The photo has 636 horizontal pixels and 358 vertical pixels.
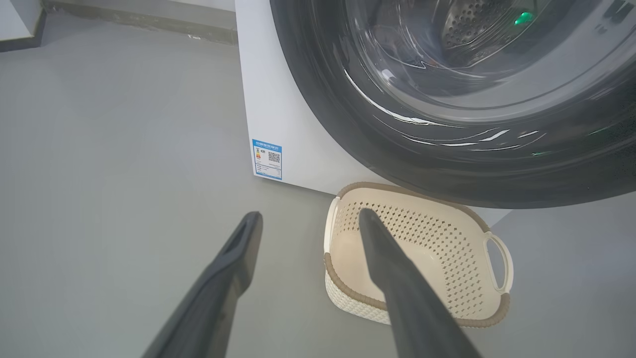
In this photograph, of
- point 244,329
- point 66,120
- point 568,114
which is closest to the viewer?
point 568,114

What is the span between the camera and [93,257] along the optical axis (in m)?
0.434

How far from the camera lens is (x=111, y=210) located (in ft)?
1.649

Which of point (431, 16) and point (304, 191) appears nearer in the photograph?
point (431, 16)

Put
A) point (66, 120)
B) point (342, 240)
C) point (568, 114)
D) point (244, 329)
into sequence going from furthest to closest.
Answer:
point (66, 120) > point (342, 240) > point (244, 329) > point (568, 114)

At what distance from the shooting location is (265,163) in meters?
0.551

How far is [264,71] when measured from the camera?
15.36 inches

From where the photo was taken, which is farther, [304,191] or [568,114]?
[304,191]

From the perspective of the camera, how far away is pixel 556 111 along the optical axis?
0.956 feet

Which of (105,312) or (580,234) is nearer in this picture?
(105,312)

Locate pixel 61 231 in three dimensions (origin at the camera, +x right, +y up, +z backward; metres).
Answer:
(-0.498, -0.112, -0.457)

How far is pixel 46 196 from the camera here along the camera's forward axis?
502mm

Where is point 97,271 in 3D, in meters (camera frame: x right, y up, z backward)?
(-0.387, -0.172, -0.418)

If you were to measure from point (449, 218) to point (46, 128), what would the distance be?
1.035 metres

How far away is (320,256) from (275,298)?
114mm

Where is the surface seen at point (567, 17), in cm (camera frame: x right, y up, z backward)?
(30.4, 19.0, -27.3)

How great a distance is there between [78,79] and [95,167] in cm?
50.0

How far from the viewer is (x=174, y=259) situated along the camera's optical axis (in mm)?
450

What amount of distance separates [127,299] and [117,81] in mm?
789

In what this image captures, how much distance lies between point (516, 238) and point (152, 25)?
1.604 metres

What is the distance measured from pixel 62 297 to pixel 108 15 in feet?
4.412

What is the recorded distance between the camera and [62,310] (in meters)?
0.370

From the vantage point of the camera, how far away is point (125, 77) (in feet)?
2.797
